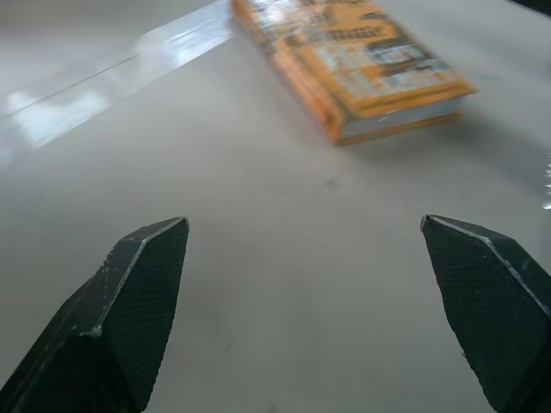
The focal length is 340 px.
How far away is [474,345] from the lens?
75 millimetres

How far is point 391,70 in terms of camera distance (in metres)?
0.302

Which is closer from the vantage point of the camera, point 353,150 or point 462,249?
point 462,249

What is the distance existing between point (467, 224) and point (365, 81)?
227 mm

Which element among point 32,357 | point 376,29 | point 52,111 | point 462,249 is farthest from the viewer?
point 376,29

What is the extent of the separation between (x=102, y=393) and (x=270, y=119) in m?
0.239

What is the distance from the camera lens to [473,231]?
80mm

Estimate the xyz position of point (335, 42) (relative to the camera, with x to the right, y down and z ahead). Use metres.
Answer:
(0.056, -0.155, 0.316)

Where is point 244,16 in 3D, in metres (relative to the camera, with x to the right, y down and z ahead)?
(-0.033, -0.201, 0.353)

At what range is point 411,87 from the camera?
291mm

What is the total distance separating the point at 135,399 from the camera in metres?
0.064

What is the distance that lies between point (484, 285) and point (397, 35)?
0.345 metres

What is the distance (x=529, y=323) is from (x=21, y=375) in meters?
0.085

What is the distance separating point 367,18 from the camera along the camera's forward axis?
0.359 metres

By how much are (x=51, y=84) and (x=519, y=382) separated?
1.042ft

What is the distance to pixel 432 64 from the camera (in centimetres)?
32.2

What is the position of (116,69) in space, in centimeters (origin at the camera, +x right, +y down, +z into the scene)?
(-13.2, -11.6, 28.0)

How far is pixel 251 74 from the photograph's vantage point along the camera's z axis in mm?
303

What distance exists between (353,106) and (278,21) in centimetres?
13.3

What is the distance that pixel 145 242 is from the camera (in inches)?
2.87

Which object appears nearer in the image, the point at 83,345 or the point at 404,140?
the point at 83,345

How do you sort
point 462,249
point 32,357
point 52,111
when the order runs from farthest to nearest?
point 52,111
point 462,249
point 32,357

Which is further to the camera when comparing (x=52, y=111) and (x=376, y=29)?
(x=376, y=29)
